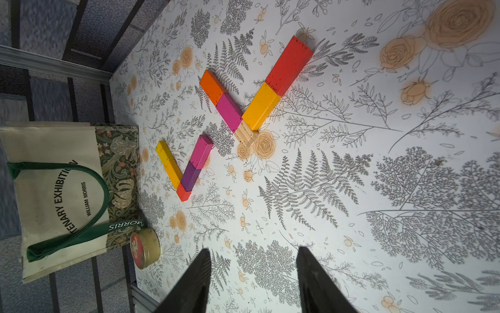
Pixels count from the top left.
Input: Which way is the orange block @ (212,86) from the fingertips, left or right, and how far? Round it. Reply in plain English.
Output: Probably 0.07 m left.
Input: The red block @ (289,68): lateral and vertical shift needed to align the TCP? Round it. Reply in plain English.
Output: Adjust 0.05 m right and 0.08 m up.
Input: Based on this wrist cam shot, is the flat magenta block @ (230,112) left of where the TCP is now? (yes/no)
Output: yes
Input: Would you say the yellow-orange block @ (261,108) is left or right of the gripper? Reply in plain English.
Output: Going by the photo, right.
